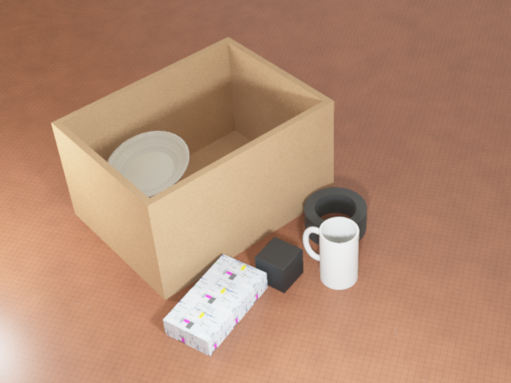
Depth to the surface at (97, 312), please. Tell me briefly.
Around 1.52m.
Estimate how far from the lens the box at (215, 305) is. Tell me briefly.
Looks like 1.47m.
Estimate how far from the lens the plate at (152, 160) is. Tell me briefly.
1.64m.
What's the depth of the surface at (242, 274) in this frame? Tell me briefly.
Close to 1.51m.
